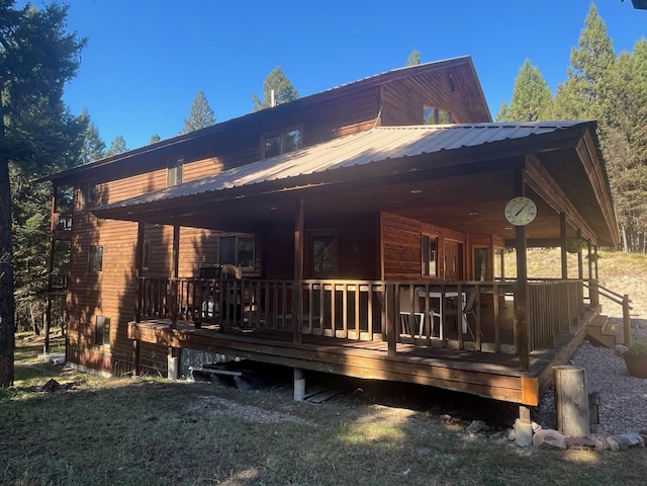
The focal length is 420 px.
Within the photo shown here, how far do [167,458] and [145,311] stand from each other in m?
5.90

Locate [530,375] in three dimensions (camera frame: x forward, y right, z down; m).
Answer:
(4.55, 2.23, 1.43)

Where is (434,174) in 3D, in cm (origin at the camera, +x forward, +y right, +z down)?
(535, 141, -87)

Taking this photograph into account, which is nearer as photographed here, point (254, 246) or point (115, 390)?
point (115, 390)

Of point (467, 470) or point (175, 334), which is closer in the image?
point (467, 470)

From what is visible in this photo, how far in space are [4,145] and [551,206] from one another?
1472 cm

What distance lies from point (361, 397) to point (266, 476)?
10.4 ft

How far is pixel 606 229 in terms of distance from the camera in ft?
45.7

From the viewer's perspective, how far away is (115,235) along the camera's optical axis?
1641cm

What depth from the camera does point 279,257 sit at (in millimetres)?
11227

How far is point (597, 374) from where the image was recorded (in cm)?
809

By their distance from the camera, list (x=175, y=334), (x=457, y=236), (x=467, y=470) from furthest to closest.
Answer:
(x=457, y=236) → (x=175, y=334) → (x=467, y=470)

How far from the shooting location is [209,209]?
316 inches

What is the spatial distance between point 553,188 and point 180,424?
21.1 feet

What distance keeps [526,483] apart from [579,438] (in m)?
1.22

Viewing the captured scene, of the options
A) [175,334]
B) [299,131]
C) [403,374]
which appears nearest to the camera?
[403,374]

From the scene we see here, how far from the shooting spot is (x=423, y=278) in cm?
1137

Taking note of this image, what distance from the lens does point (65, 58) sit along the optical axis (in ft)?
47.2

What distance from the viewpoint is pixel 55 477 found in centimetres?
356

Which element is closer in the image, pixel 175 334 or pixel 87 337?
pixel 175 334

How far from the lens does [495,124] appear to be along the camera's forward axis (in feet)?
19.7

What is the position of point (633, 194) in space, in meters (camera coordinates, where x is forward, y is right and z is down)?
(32.38, 23.81, -3.69)

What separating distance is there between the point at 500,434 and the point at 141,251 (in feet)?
25.8
